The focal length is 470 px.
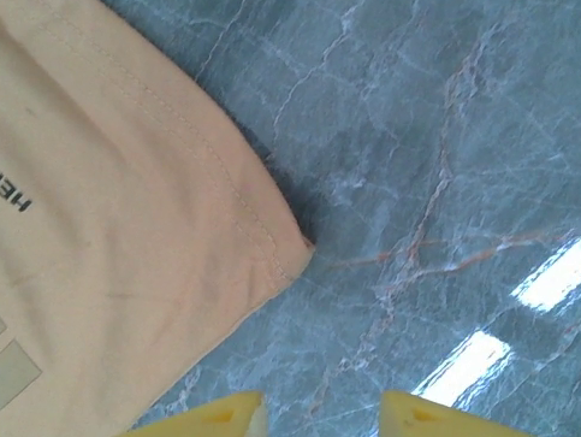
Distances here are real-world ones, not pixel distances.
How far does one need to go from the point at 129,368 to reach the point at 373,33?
14.7 cm

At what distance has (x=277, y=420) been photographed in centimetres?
17.0

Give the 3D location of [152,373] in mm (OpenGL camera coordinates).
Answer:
(-52, -58, -177)

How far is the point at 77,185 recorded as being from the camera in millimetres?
173

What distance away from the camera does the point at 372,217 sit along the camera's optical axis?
15.4 cm

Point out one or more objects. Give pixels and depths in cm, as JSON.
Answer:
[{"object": "orange t-shirt", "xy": [87, 229], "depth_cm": 17.4}]

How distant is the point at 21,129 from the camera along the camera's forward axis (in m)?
0.174

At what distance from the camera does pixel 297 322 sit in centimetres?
16.4

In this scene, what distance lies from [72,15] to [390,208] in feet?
0.410

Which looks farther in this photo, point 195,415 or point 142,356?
point 142,356

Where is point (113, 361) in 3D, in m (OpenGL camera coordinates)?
(-0.066, -0.054, -0.179)

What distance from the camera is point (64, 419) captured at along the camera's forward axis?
187 millimetres

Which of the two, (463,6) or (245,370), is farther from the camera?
(245,370)

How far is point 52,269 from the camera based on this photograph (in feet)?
0.588

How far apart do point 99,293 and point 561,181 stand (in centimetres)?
16.4

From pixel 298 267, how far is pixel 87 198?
0.080 meters

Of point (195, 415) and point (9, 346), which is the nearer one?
point (195, 415)

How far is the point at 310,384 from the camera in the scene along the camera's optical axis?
0.166 m
